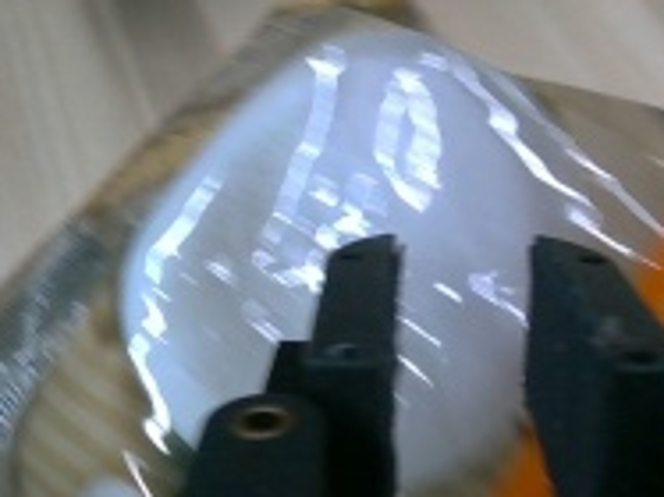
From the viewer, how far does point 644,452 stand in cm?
7.0

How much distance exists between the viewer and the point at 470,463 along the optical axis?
13.4 cm

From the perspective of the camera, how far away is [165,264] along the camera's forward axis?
15.4 centimetres

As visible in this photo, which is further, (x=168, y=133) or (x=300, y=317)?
(x=168, y=133)

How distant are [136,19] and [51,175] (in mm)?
54

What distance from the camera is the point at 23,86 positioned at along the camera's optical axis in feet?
0.721

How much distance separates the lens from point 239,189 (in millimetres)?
159

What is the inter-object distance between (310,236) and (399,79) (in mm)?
37

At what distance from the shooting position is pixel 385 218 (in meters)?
0.152

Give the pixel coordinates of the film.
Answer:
(346,172)

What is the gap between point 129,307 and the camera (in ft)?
0.510

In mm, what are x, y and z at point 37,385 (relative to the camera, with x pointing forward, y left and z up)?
(170, 63, -29)

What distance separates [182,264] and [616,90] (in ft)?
0.371

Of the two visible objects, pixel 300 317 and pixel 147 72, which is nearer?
pixel 300 317

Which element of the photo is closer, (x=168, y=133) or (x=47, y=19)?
(x=168, y=133)

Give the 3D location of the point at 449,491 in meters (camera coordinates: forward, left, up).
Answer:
(0.134, -0.021, -0.043)

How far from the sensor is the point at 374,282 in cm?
9.1

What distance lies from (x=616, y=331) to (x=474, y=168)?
78 mm
